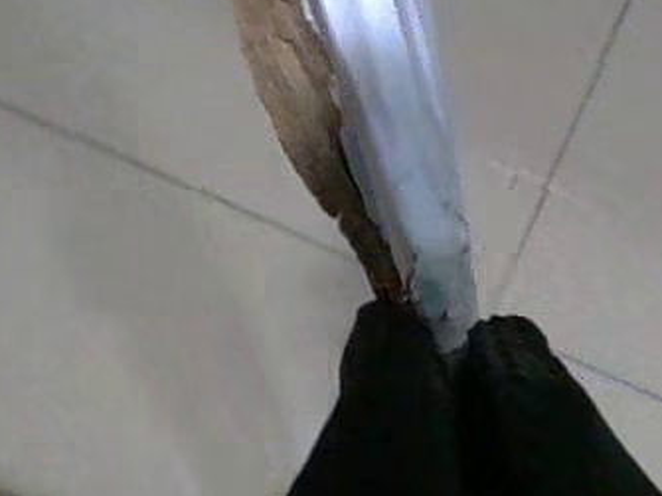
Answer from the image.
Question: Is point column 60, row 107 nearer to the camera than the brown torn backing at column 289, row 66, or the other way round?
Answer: the brown torn backing at column 289, row 66

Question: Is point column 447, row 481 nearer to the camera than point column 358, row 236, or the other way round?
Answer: point column 447, row 481

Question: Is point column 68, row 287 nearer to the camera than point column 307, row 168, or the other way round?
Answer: point column 307, row 168

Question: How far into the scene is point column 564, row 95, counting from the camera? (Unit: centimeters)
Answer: 70 cm

